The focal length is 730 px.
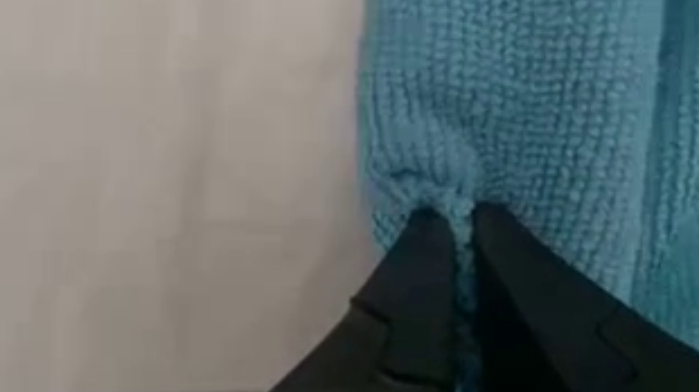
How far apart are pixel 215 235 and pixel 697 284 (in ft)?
0.264

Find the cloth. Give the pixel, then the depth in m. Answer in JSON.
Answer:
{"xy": [521, 70], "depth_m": 0.114}

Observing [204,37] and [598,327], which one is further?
[204,37]

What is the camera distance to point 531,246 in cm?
9.2

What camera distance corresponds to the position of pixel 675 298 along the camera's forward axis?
0.382 ft

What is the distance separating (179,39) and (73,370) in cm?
5.9

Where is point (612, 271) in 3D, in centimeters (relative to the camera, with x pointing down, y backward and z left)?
(1.1, -11.1, -4.0)

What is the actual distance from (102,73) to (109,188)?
0.066 feet

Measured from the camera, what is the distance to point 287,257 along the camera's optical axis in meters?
0.129

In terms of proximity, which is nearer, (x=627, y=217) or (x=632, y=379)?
(x=632, y=379)

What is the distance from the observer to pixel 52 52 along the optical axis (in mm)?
130

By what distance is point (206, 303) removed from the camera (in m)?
0.130

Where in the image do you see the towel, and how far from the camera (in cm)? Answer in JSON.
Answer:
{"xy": [443, 179], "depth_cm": 11.4}

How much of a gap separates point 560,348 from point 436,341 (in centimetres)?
1.1

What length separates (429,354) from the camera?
2.61 inches

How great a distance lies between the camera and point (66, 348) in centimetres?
13.0

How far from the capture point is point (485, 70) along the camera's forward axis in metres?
0.115

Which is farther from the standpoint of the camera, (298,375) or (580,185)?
(580,185)

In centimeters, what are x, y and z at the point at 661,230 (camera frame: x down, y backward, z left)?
(0.6, -11.6, -5.0)
